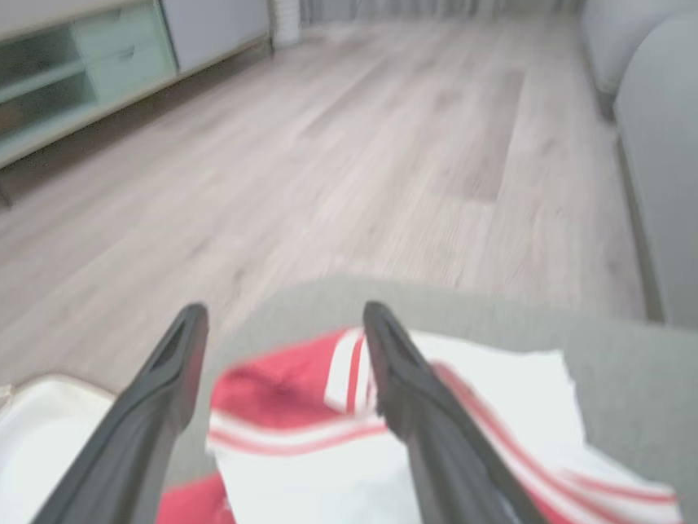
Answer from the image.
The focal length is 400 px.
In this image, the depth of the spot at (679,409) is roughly 0.228 m.
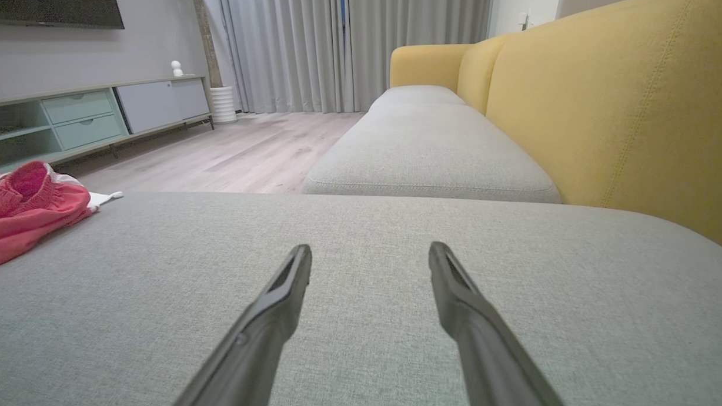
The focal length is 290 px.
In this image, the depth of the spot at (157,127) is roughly 2.322 m.
